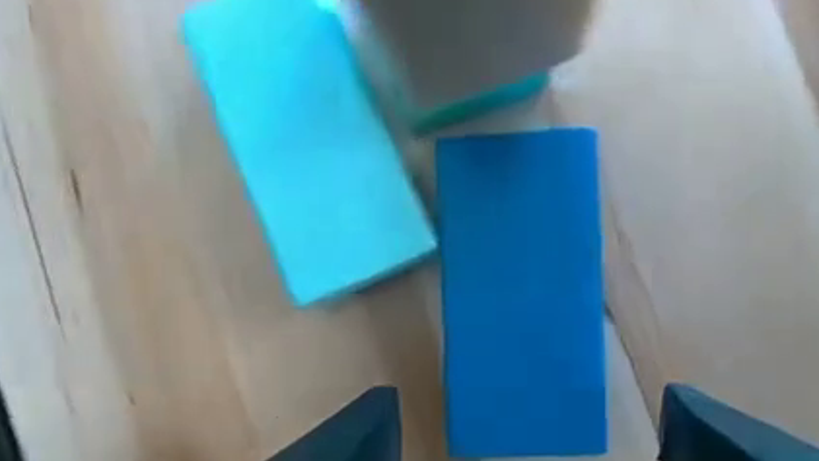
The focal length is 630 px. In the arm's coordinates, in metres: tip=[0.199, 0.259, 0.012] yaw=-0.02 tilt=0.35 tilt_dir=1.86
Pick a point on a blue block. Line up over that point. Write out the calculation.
Blue block: pixel (518, 177)
Going straight down, the gripper lands at: (538, 404)
Error right in the image ≈ -0.004 m
Error up in the image ≈ 0.041 m
Image right, in the arm's axes = (cos(yaw), sin(yaw)) = (cos(-0.02), sin(-0.02)) = (1.000, -0.020)
Image up, in the arm's axes = (-sin(yaw), cos(yaw)) = (0.020, 1.000)
Move = error right × image right + error up × image up = -0.004 × (1.000, -0.020) + 0.041 × (0.020, 1.000) = (-0.003, 0.041) m
Target = tip + move = (0.199, 0.259) + (-0.003, 0.041) = (0.196, 0.300) m
Length of the move = √((-0.003)² + 0.041²) = 0.041 m
Lined up already (within 0.02 m)? 0.041 ≥ 0.02, so no
